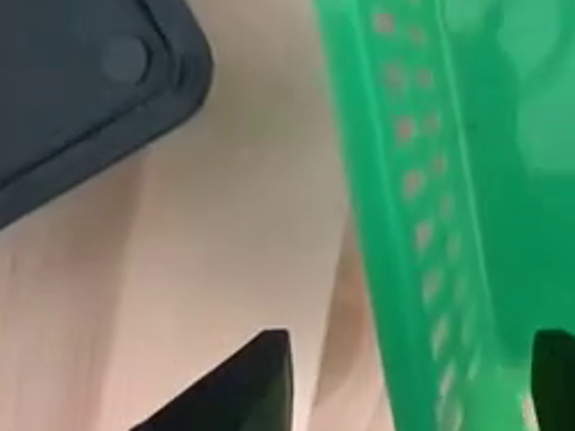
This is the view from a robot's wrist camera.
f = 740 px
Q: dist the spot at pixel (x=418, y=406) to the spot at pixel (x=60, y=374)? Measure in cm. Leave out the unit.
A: 9.4
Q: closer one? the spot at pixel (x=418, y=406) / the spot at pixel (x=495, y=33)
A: spot at pixel (x=418, y=406)
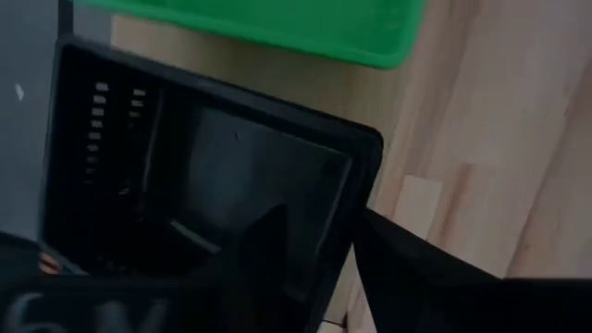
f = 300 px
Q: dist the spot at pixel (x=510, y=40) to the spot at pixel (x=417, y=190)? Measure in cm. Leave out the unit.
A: 17.0
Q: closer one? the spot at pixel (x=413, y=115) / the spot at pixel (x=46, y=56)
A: spot at pixel (x=413, y=115)
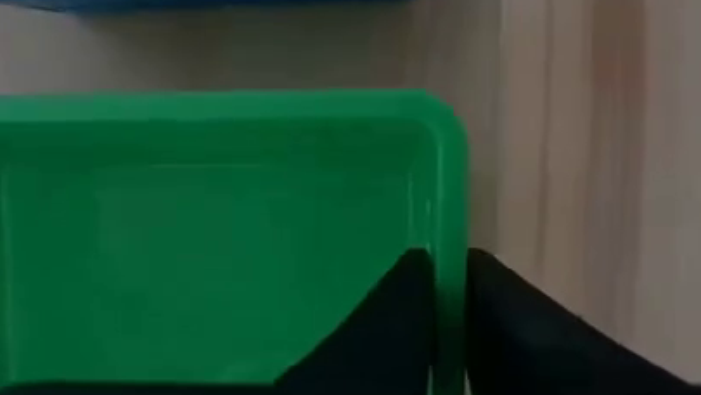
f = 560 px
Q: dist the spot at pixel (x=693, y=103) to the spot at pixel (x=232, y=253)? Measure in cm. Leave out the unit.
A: 24.3
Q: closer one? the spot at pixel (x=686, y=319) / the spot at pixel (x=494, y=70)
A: spot at pixel (x=494, y=70)
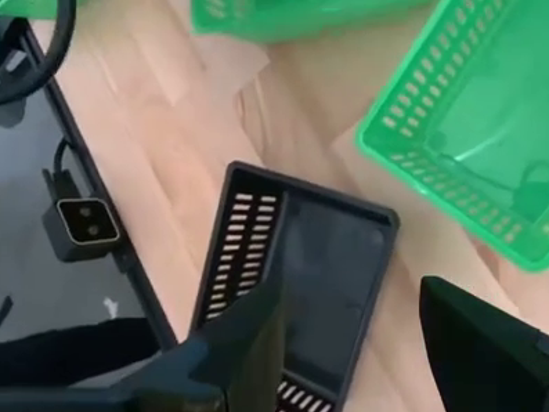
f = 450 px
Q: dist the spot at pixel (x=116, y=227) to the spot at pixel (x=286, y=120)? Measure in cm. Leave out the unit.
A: 18.3
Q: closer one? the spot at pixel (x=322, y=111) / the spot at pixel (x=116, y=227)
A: spot at pixel (x=322, y=111)
